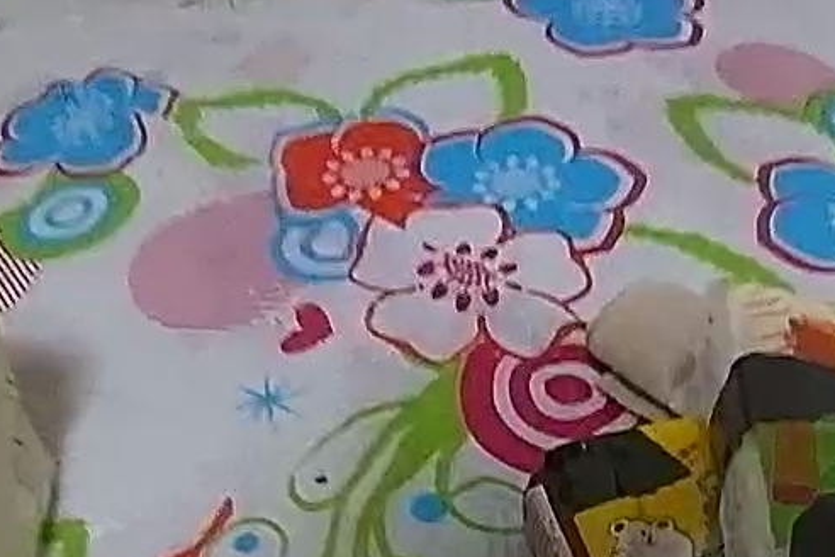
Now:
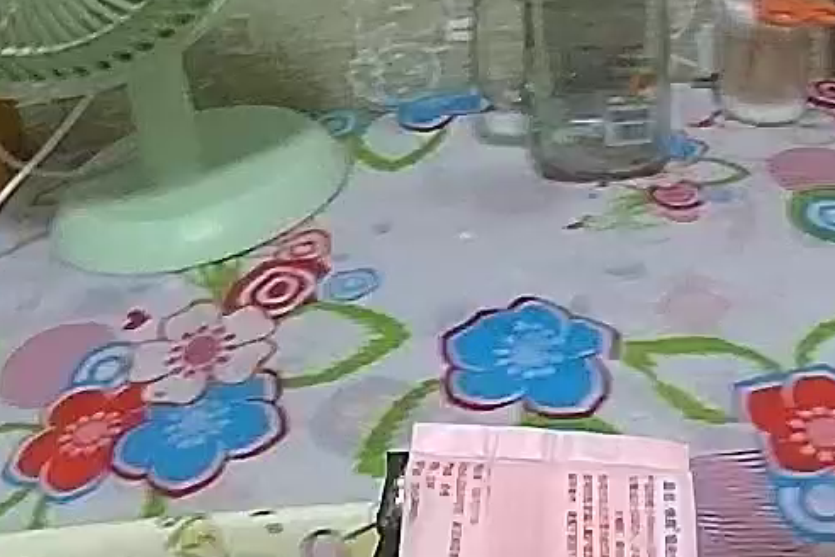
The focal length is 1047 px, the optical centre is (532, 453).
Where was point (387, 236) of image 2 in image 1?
[4, 30]
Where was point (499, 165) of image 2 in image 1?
out of view
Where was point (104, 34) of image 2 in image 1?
out of view
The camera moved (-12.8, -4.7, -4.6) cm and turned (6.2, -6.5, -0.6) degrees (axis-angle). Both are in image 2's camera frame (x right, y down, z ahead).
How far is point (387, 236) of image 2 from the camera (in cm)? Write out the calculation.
Same point in image 1: (4, 30)
Lens distortion: too large to triangulate
Depth by eye ≈ 51.8 cm
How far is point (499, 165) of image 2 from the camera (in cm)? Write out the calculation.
Same point in image 1: out of view, so can't triangulate
Depth by eye ≈ 57.2 cm
